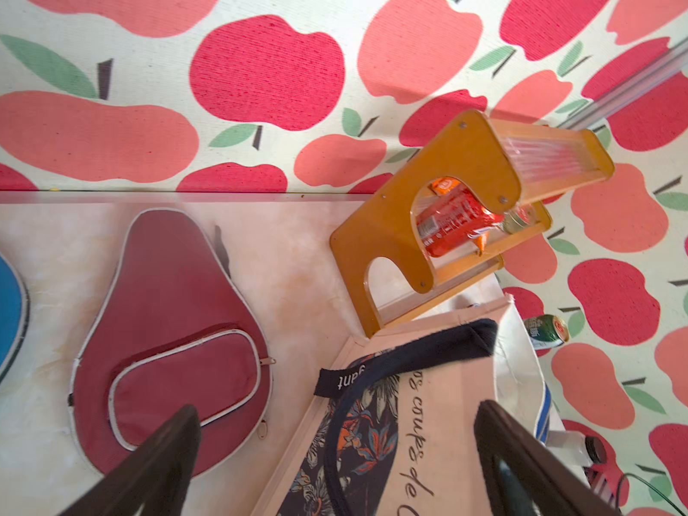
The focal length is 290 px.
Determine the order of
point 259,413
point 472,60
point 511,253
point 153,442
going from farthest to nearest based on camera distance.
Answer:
point 511,253 > point 472,60 > point 259,413 > point 153,442

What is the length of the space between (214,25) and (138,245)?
23.3 cm

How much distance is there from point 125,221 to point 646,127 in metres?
0.96

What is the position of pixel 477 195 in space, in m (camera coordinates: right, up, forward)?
(0.142, 0.063, 0.314)

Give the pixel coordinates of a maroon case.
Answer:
(171, 312)

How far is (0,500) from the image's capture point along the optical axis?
0.781ft

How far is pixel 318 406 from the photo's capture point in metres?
0.40

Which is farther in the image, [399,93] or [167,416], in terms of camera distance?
[399,93]

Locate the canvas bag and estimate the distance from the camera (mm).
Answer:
(440,401), 264 mm

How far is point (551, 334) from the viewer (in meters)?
0.63

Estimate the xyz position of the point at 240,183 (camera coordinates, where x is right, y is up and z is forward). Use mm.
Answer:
(-174, 117, 476)

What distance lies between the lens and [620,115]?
2.099 feet

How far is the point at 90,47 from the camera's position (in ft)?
0.78

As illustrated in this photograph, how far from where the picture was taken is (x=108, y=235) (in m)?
0.35

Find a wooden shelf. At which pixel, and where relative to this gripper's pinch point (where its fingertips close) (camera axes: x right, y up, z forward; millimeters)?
(381, 232), offset (58, 84, 332)

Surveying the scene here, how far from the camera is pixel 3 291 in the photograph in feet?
0.85

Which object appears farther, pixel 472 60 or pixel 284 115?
pixel 472 60

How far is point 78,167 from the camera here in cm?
33.5

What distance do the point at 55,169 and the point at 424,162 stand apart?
0.44m

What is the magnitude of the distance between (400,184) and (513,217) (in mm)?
296
